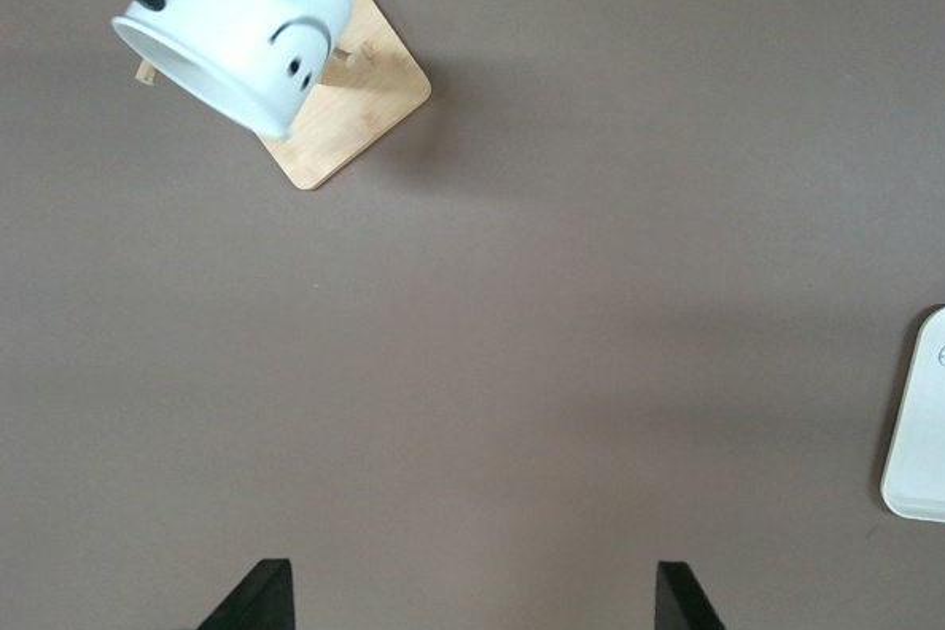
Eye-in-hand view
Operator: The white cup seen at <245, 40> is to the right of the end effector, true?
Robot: Nope.
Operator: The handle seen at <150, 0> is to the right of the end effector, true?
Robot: Nope.
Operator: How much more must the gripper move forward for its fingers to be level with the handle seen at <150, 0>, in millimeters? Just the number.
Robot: 139
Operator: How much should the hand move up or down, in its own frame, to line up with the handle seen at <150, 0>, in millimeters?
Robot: up by 218
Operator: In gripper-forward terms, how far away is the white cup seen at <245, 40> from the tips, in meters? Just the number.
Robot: 0.150
